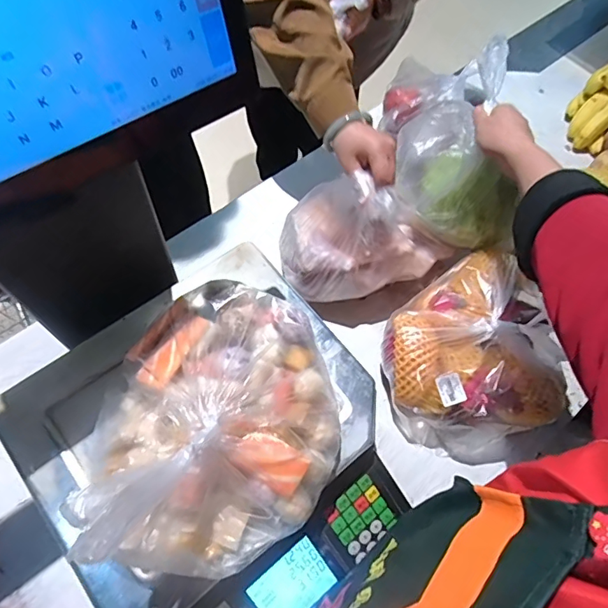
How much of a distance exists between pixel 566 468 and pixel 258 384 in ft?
0.899

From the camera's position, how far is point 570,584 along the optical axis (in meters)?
0.240

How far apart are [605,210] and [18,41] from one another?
474 mm

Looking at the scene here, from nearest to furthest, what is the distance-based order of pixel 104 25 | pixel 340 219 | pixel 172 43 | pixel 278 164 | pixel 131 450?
1. pixel 104 25
2. pixel 172 43
3. pixel 131 450
4. pixel 340 219
5. pixel 278 164

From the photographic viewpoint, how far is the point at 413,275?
0.728 m

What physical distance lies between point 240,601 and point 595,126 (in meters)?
0.981

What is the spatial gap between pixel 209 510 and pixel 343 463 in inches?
5.78

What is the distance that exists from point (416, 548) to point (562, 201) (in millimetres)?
337

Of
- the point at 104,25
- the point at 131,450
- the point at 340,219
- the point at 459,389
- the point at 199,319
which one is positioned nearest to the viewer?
the point at 104,25

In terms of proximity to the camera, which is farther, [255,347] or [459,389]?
[459,389]

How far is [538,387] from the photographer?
619 millimetres

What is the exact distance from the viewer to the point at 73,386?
1.686 feet

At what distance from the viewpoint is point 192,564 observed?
1.398 feet

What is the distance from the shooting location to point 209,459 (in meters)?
0.411

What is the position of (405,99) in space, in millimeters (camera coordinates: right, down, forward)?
(184, -373, 871)

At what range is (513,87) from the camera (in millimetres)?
985

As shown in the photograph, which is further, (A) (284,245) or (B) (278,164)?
(B) (278,164)

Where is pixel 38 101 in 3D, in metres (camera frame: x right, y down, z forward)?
(-0.171, -0.131, 0.307)

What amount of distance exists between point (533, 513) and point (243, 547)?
0.909 ft

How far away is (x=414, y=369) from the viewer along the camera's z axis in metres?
0.626

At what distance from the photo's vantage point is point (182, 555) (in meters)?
0.427

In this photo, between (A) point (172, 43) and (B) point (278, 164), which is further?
(B) point (278, 164)

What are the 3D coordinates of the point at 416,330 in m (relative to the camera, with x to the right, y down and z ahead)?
(0.151, 0.036, 0.641)
